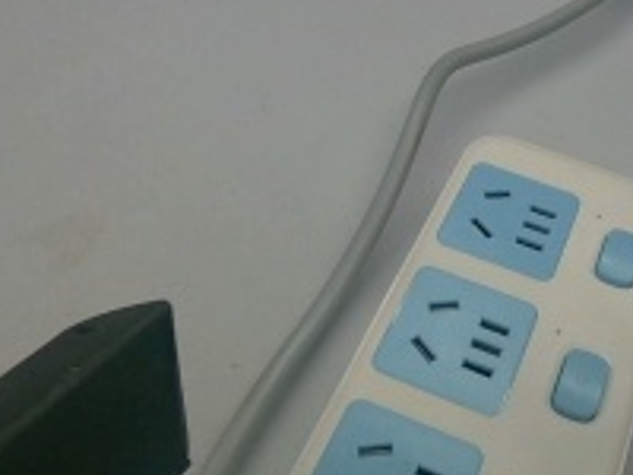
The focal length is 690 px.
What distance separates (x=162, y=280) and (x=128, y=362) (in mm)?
144

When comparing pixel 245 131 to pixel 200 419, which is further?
pixel 245 131

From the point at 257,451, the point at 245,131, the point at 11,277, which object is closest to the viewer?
the point at 257,451

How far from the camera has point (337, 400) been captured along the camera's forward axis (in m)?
0.166

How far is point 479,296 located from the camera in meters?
0.177

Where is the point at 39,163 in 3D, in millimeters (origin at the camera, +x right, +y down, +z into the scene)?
(-92, -25, 259)

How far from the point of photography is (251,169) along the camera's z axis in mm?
250

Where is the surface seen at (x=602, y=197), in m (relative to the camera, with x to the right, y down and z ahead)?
(0.085, -0.012, 0.193)

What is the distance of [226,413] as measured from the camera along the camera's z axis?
0.196 m

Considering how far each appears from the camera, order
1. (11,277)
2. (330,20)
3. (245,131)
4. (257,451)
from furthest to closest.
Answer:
(330,20) > (245,131) > (11,277) > (257,451)

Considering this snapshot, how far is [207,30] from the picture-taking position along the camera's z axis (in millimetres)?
297

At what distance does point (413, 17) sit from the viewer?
295mm

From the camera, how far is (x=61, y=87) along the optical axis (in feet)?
0.922

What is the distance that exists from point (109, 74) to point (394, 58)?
10.8 cm

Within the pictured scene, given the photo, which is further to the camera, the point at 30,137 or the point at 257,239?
the point at 30,137

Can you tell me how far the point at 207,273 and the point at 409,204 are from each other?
0.069 metres

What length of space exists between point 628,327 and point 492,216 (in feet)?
0.161

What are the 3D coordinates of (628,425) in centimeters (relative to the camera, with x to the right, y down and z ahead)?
(7.4, 4.5, 15.2)

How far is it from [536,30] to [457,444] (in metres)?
0.176

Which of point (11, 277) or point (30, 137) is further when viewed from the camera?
point (30, 137)

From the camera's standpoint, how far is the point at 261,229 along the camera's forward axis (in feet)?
0.767

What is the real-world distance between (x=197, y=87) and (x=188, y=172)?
4.3 cm

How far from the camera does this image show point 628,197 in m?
0.192
